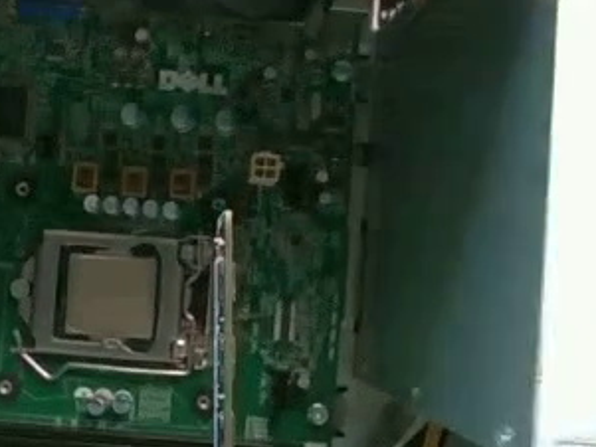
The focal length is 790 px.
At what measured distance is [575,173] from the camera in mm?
171

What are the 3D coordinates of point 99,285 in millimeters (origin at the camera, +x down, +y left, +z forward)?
(23, 74, 286)

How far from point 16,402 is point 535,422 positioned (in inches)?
7.61

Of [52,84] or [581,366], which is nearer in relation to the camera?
[581,366]

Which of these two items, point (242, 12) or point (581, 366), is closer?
point (581, 366)

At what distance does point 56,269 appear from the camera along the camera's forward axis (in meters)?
0.285

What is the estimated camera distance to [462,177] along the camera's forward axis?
222 mm

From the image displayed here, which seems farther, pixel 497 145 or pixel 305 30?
pixel 305 30

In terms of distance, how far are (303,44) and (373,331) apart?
113mm

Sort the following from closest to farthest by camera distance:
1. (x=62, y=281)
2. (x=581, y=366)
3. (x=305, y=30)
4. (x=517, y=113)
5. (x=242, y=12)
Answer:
(x=581, y=366)
(x=517, y=113)
(x=242, y=12)
(x=62, y=281)
(x=305, y=30)

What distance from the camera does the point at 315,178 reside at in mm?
308

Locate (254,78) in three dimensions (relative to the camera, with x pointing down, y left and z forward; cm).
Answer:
(-5.6, 1.7, 30.7)

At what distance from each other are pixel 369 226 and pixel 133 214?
9.1 centimetres

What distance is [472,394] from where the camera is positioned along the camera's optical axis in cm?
20.0

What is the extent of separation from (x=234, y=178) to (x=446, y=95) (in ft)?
0.312

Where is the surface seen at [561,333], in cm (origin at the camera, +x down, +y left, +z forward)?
(2.2, -5.3, 16.9)

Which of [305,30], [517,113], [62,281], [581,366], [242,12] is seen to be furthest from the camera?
[305,30]

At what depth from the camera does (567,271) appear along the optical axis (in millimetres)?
170

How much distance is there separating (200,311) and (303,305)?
40 mm

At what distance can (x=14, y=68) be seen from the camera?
0.291 metres

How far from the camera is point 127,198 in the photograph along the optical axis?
293 millimetres

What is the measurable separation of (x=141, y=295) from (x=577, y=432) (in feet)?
0.548

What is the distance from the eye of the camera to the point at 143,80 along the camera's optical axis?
29.9 cm
